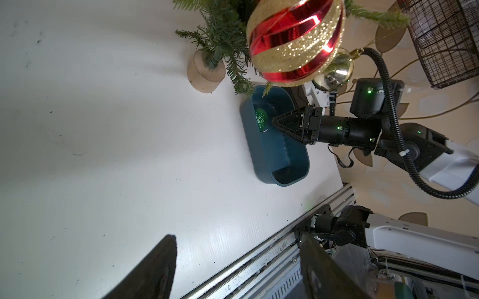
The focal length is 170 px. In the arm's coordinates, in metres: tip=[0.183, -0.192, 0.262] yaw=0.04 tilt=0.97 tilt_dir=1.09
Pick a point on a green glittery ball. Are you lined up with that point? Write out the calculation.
Green glittery ball: pixel (262, 116)
Where the gripper would land, going straight down: (154, 221)
Gap right in the picture ≈ 0.242 m
Gap up in the picture ≈ 0.258 m
Picture right, in the arm's axes = (cos(yaw), sin(yaw)) = (cos(0.04), sin(0.04)) = (0.999, 0.040)
Picture up, in the arm's axes = (-sin(yaw), cos(yaw)) = (-0.040, 0.999)
Move = gap right × picture right + gap up × picture up = 0.242 × (0.999, 0.040) + 0.258 × (-0.040, 0.999) = (0.231, 0.267) m
Goal = tip + move = (0.183, -0.192) + (0.231, 0.267) = (0.414, 0.075) m
Distance to move = √(0.231² + 0.267²) = 0.353 m
Lined up (within 0.02 m)? 0.353 ≥ 0.02, so no
